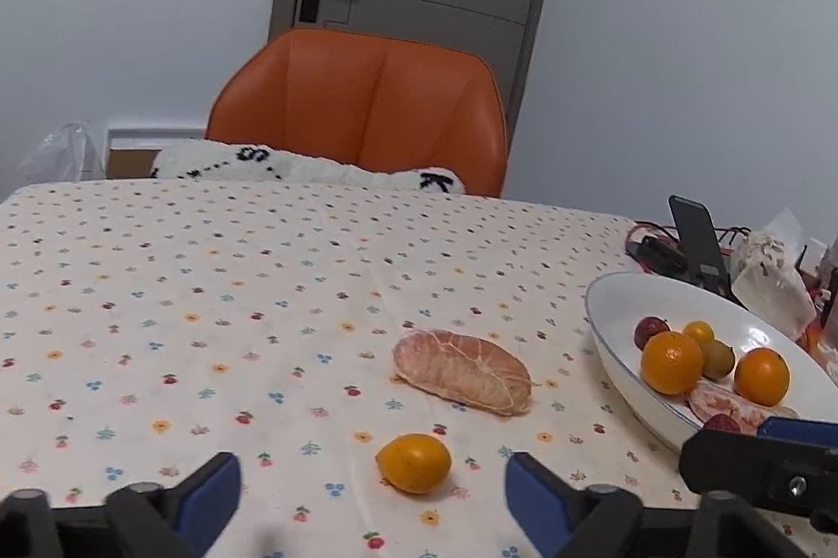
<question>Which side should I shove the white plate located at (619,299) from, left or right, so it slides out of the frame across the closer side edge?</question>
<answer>left</answer>
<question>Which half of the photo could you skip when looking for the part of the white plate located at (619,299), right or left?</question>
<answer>left</answer>
